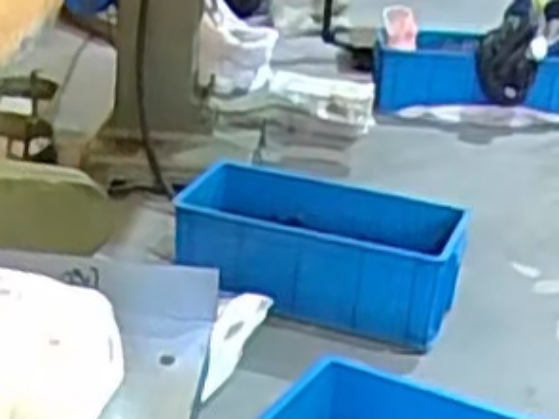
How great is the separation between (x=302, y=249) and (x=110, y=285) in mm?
1732

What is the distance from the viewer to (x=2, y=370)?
609mm

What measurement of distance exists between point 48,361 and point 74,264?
0.480 ft

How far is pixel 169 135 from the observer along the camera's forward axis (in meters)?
2.98

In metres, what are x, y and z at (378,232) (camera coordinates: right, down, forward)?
(0.217, 0.051, 2.644)

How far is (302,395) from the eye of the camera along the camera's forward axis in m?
1.90

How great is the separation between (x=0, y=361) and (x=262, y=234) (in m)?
1.88

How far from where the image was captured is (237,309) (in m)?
2.35

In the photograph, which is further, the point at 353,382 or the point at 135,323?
the point at 353,382

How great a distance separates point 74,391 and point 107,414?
0.134 feet

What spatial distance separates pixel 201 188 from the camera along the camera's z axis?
2.60m

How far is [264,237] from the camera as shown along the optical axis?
97.64 inches

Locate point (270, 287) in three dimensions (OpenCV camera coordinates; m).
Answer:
(-0.020, 0.160, 2.416)

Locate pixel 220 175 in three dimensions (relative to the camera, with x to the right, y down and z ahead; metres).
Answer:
(-0.135, -0.078, 2.698)

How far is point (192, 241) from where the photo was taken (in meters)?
2.50

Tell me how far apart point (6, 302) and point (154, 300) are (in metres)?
0.17

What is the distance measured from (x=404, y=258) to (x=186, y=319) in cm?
176.9

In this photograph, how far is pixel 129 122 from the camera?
2947 millimetres

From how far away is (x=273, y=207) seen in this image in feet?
8.60
